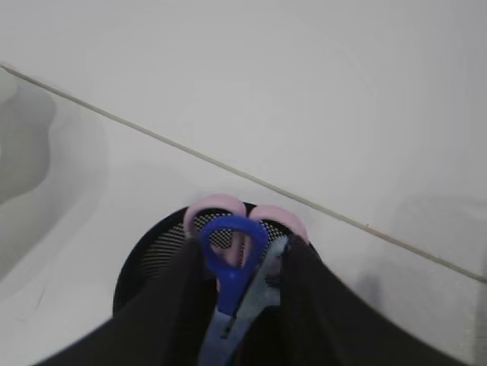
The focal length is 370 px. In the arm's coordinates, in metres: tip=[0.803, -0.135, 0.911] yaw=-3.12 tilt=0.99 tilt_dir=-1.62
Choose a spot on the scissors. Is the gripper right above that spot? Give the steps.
Scissors: pixel (232, 259)
Where the gripper would land: (231, 275)
Error right in the picture: about 0.000 m
Error up in the picture: about 0.006 m
Picture right, in the arm's axes = (cos(yaw), sin(yaw)) = (cos(-3.12), sin(-3.12)) = (-1.000, -0.022)
Picture up, in the arm's axes = (-sin(yaw), cos(yaw)) = (0.022, -1.000)
Move = error right * picture right + error up * picture up = 0.000 * (-1.000, -0.022) + 0.006 * (0.022, -1.000) = (0.000, -0.006) m
Target = tip + move = (0.803, -0.135) + (0.000, -0.006) = (0.803, -0.141) m
Distance to move = sqrt(0.000^2 + (-0.006)^2) = 0.006 m
Lined up (within 0.02 m)? 0.006 < 0.02, so yes
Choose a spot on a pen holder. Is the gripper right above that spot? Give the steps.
Pen holder: pixel (153, 256)
Where the gripper would land: (231, 275)
Error right in the picture: about -0.032 m
Error up in the picture: about 0.009 m
Picture right, in the arm's axes = (cos(yaw), sin(yaw)) = (cos(-3.12), sin(-3.12)) = (-1.000, -0.022)
Picture up, in the arm's axes = (-sin(yaw), cos(yaw)) = (0.022, -1.000)
Move = error right * picture right + error up * picture up = -0.032 * (-1.000, -0.022) + 0.009 * (0.022, -1.000) = (0.032, -0.008) m
Target = tip + move = (0.803, -0.135) + (0.032, -0.008) = (0.835, -0.143) m
Distance to move = sqrt(0.032^2 + (-0.008)^2) = 0.033 m
Lined up (within 0.02 m)? 0.033 >= 0.02, so no
